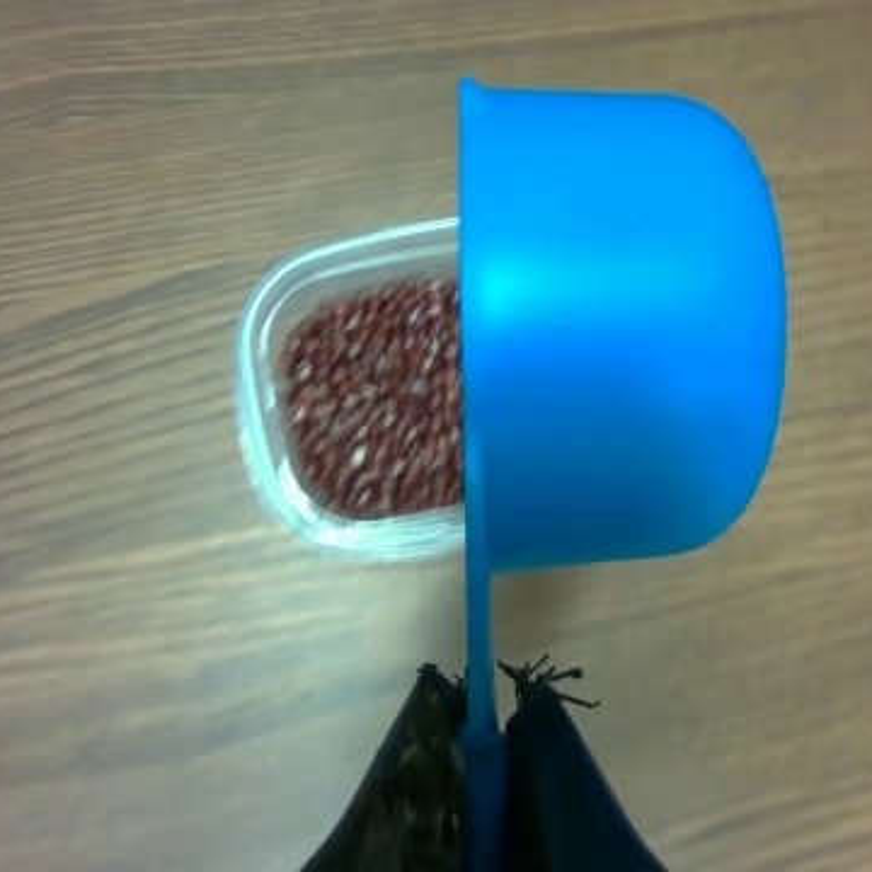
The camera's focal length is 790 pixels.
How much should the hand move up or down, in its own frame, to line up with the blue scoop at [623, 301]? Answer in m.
Up 0.046 m.

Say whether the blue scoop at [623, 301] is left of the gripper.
No.

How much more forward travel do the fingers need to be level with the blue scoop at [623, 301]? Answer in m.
Roughly 0.020 m.

